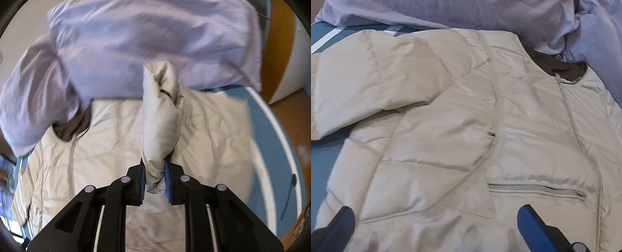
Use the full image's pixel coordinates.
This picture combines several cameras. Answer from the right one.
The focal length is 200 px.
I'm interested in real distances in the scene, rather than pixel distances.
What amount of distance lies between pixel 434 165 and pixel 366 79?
0.128m

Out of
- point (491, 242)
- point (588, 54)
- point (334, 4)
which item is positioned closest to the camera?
point (491, 242)

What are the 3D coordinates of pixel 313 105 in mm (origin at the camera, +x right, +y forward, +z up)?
(-183, 185, 33)

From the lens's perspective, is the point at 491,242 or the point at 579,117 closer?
the point at 491,242

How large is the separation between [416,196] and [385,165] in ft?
0.137

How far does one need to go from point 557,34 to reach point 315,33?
0.562 metres

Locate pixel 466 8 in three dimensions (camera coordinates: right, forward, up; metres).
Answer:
(0.008, 0.347, 0.240)

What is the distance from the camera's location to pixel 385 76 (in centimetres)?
21.0

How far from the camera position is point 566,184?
181 millimetres

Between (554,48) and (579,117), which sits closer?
(579,117)

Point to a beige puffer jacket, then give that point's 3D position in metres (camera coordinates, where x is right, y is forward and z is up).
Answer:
(464, 169), at (-0.002, 0.175, -0.039)

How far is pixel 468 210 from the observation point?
0.149 meters

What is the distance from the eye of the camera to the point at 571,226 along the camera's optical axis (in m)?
0.148

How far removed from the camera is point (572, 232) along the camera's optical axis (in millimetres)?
144

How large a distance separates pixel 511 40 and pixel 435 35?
154 mm

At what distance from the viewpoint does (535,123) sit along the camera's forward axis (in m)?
0.249

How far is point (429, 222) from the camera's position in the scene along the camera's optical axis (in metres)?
0.136

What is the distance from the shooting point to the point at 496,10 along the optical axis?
0.348 m
